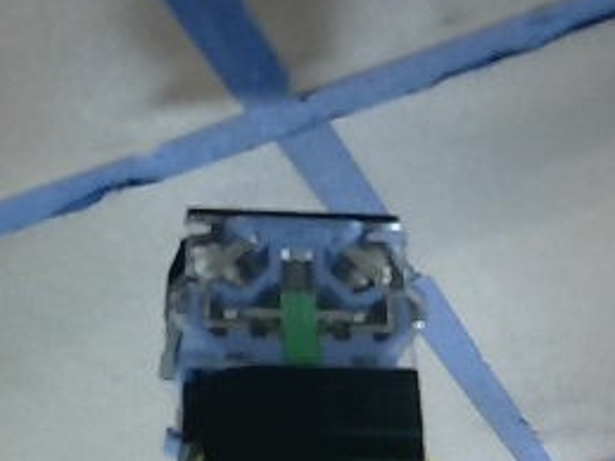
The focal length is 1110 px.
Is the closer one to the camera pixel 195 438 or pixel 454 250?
pixel 195 438

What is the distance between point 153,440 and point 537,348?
0.108 metres

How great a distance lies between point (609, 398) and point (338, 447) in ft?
0.640

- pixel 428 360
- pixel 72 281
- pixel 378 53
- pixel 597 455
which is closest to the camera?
pixel 378 53

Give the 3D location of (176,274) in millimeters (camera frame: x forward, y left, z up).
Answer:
(163, 19, -6)

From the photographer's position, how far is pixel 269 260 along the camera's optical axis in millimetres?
161

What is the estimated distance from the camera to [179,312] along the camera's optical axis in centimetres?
15.6

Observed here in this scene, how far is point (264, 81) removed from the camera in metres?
0.175

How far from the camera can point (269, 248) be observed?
162 mm

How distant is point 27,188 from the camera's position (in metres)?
0.192

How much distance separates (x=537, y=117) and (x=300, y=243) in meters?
0.056

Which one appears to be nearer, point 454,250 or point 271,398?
point 271,398

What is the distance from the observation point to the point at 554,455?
0.366 meters

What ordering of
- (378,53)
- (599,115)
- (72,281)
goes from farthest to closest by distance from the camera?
(72,281) > (599,115) > (378,53)

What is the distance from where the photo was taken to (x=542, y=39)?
0.177 m

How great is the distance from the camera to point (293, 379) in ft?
0.498

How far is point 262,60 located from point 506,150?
5.4 cm

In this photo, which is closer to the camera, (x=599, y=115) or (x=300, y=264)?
(x=300, y=264)

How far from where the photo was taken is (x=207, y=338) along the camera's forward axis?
0.155 meters

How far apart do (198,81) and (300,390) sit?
52mm

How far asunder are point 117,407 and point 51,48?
14.1 centimetres

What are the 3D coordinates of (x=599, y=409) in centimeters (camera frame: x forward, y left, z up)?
(33.3, -8.6, -5.3)

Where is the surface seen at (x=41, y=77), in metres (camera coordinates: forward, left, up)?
(0.167, 0.040, 0.023)
